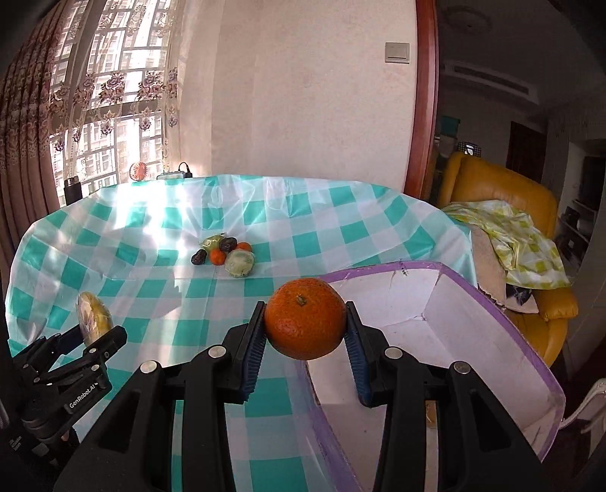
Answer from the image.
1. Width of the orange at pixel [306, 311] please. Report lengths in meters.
0.036 meters
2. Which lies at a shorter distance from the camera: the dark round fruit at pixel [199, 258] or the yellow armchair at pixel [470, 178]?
the dark round fruit
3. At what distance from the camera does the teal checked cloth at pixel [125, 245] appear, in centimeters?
44.1 centimeters
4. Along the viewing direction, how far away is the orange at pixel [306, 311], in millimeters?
97 millimeters
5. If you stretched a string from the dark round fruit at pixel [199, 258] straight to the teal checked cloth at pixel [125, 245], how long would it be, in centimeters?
21.0 centimeters
